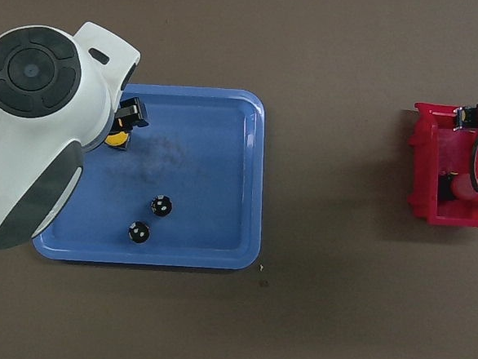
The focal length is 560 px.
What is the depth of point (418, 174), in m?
0.82
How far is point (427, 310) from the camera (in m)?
0.82
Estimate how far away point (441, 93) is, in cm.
86.5
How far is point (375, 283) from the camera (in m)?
0.84
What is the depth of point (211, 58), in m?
0.88
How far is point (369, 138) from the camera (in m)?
0.85
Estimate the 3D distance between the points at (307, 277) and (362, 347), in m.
0.13
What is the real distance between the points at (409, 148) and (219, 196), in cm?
29.5
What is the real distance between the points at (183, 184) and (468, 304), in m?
0.46
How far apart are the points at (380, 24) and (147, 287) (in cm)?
54.6
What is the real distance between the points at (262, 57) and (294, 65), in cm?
5.1
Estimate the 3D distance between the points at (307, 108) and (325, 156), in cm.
7.9
